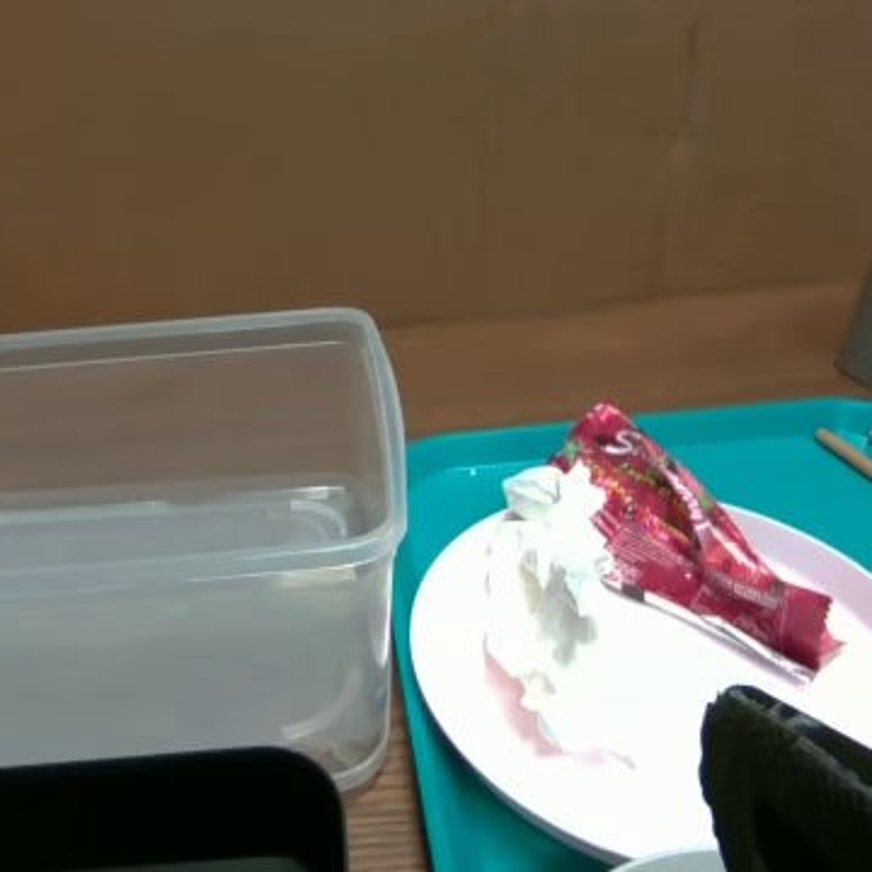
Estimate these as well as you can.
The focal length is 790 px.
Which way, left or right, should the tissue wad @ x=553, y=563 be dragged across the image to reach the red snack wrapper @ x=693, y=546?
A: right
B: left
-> A: right
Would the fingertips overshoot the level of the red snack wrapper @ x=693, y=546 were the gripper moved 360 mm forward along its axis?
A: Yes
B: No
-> A: Yes
